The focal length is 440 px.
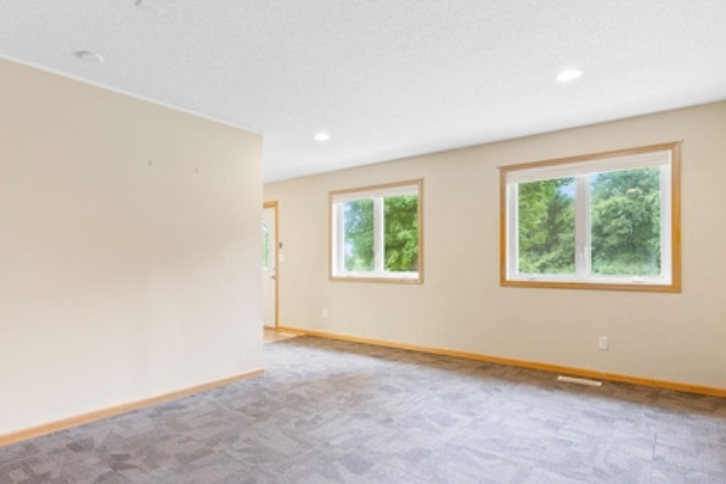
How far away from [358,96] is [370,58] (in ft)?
2.13

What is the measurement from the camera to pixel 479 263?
16.7 feet

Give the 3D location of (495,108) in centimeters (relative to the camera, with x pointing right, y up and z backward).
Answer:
(109, 112, -392)

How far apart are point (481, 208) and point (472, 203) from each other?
0.39 ft

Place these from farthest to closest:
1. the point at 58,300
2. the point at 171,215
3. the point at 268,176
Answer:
the point at 268,176 > the point at 171,215 > the point at 58,300

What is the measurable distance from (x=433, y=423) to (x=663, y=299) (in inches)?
98.1

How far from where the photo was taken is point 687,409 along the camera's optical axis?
3486 millimetres

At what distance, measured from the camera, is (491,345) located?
4960mm

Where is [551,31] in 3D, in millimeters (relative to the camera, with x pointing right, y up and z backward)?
(1031, 1167, -2650)

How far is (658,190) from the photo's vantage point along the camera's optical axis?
13.9 ft

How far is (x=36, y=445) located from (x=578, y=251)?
4748 millimetres

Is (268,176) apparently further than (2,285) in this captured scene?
Yes

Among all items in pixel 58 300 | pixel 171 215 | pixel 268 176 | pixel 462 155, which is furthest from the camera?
pixel 268 176

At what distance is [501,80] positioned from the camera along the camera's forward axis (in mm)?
3339

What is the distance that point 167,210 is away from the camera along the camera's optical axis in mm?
3580

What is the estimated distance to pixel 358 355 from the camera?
523 cm

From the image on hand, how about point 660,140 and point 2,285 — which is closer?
point 2,285

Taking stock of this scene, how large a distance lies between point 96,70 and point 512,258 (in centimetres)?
419

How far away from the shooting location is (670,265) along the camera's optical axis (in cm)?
412

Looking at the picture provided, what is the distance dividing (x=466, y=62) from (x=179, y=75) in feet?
6.41

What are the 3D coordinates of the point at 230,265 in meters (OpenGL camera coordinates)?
(-1.27, -0.23, -4.10)

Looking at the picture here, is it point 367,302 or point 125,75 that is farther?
point 367,302

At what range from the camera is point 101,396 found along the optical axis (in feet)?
9.93
